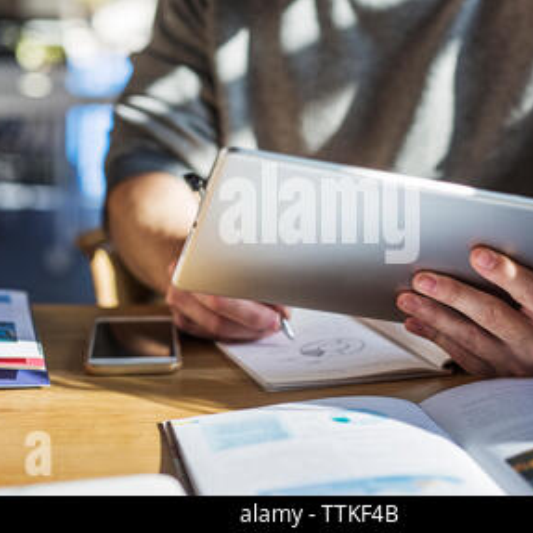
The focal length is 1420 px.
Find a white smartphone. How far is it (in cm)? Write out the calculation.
Pixel: (132, 346)
Opposite edges: (88, 350), (179, 344)
Size in the image = sqrt((179 - 88)^2 + (350 - 344)^2) = 91 px
Real size: about 6.0 cm
Distance = focal length * real size / size in the image = 1420 * 6.0 / 91 = 93.6 cm
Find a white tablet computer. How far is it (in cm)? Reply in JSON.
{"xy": [359, 234], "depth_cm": 83.6}
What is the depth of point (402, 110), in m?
1.220
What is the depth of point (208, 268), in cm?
87.8
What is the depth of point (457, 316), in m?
0.877
